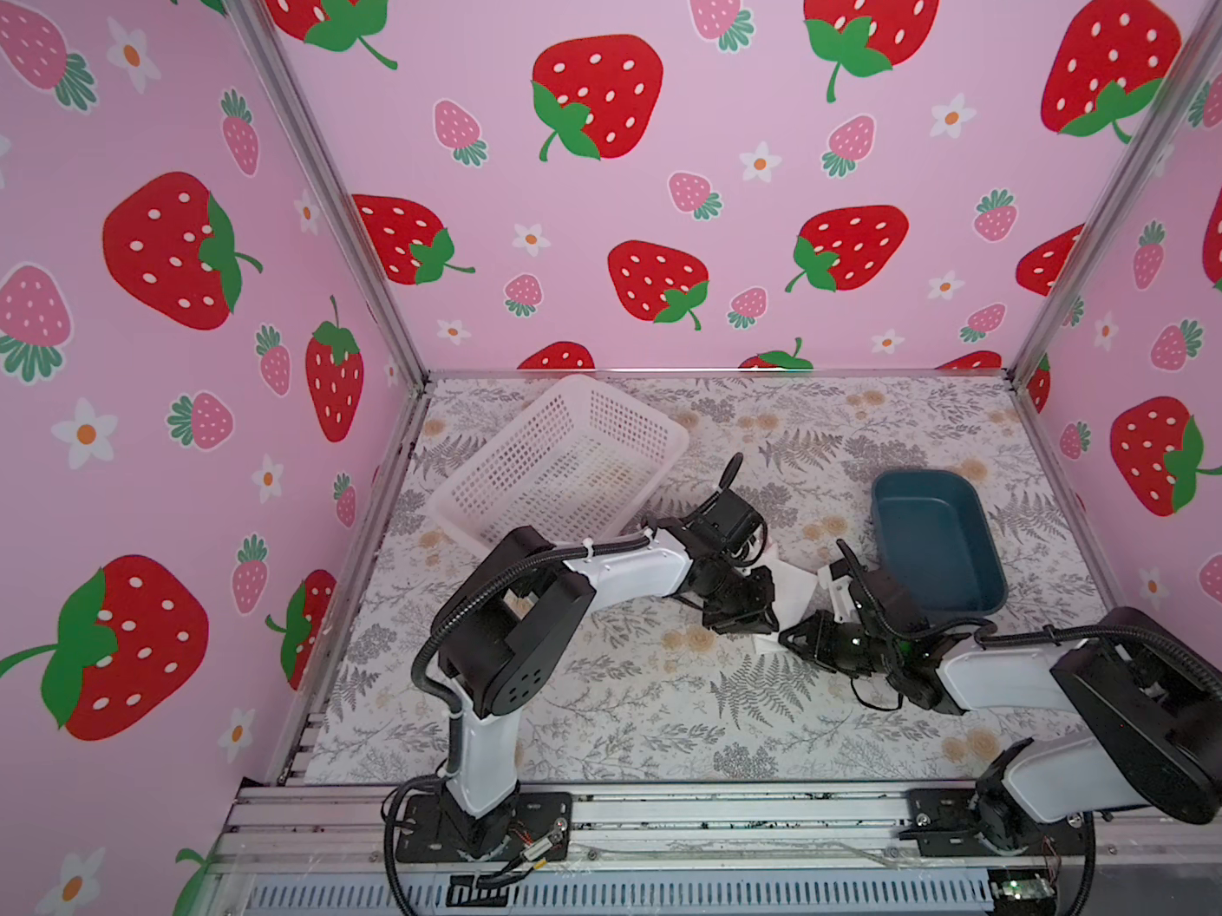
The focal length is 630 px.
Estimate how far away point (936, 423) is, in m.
1.164
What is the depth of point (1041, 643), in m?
0.545
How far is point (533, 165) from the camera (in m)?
0.958
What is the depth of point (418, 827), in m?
0.747
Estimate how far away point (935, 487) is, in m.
1.004
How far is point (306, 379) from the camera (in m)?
0.925
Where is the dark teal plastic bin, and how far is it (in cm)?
(933, 530), 101.0 cm
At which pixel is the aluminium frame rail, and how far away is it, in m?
(533, 835), 0.735 m
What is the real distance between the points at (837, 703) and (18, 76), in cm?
105.6
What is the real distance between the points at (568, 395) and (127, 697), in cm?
66.8
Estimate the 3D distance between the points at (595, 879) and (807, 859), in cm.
24.7
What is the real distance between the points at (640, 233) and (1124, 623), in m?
0.850
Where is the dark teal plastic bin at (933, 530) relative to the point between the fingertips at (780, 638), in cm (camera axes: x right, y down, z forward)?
26.0, -13.7, 11.3
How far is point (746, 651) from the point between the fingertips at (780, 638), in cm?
5.2
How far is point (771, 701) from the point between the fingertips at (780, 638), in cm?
8.6
